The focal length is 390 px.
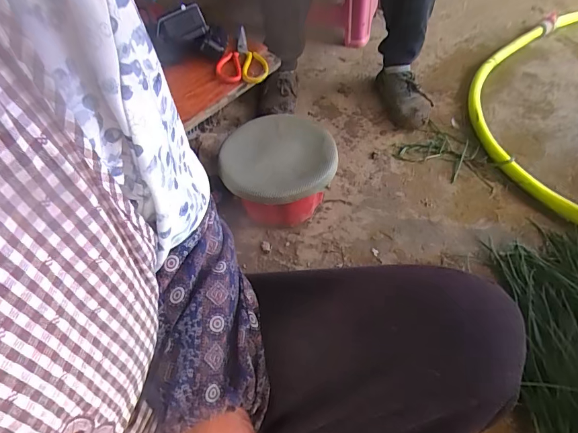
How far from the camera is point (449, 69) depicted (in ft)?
3.97

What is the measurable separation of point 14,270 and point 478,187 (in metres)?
0.95

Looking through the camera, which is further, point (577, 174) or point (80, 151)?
point (577, 174)

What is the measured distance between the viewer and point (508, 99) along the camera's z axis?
3.659 ft

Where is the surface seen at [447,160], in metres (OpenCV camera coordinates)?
(0.390, -0.137, 0.962)

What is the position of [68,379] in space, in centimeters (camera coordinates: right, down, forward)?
(-10.5, 7.8, 18.3)

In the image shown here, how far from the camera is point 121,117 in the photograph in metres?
0.19

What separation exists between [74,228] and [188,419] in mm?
172

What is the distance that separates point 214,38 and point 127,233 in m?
0.63

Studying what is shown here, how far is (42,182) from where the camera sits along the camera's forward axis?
0.538 ft

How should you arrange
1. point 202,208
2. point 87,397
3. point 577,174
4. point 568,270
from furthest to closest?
1. point 577,174
2. point 568,270
3. point 202,208
4. point 87,397

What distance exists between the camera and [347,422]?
277 mm

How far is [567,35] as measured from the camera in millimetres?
1244

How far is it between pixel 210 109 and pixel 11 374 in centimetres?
61.0

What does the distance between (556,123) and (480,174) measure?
306 millimetres

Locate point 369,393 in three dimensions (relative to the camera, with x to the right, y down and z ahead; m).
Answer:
(0.056, 0.122, 0.270)

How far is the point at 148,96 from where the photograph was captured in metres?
0.20

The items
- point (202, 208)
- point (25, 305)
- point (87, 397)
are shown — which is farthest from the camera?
point (202, 208)

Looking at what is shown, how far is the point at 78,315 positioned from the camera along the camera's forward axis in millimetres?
189

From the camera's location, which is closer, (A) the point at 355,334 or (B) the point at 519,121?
(A) the point at 355,334

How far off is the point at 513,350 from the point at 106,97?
27.4 centimetres

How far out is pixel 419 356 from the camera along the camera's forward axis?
257mm

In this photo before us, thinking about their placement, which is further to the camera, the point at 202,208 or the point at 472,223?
the point at 472,223
